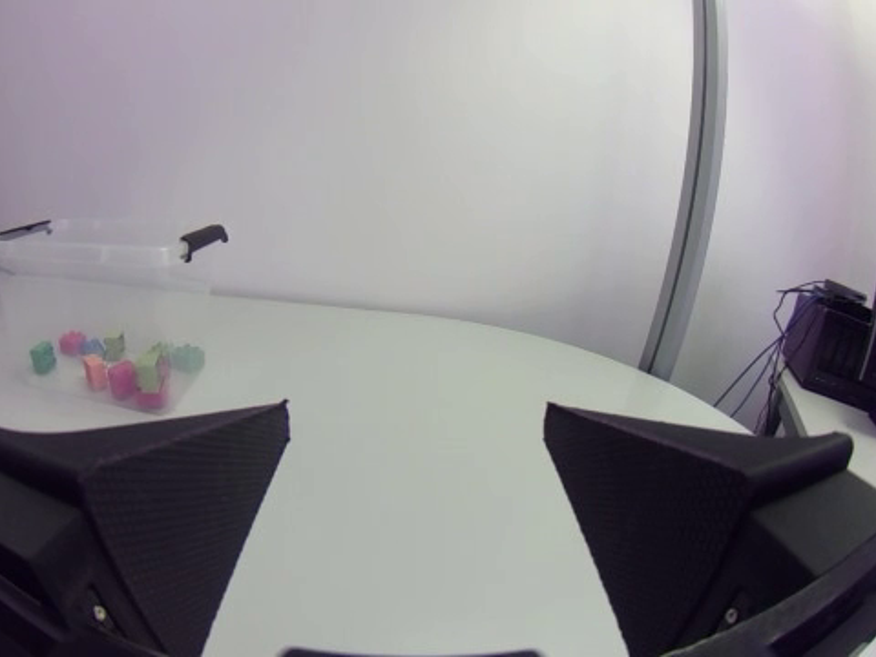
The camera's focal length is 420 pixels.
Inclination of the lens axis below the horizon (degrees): 19
